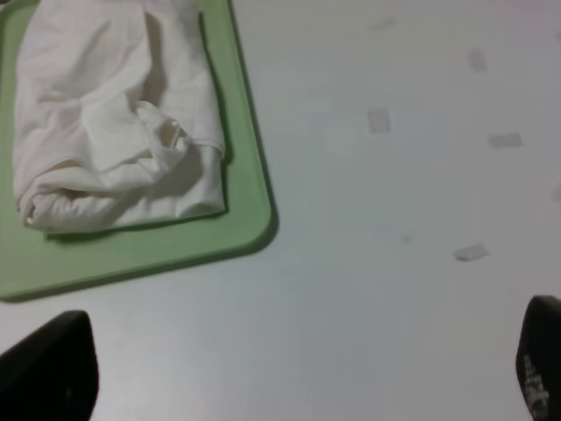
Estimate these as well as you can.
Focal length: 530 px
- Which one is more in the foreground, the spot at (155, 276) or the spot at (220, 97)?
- the spot at (155, 276)
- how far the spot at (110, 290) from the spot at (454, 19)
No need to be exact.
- 17 inches
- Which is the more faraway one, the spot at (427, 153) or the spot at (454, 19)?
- the spot at (454, 19)
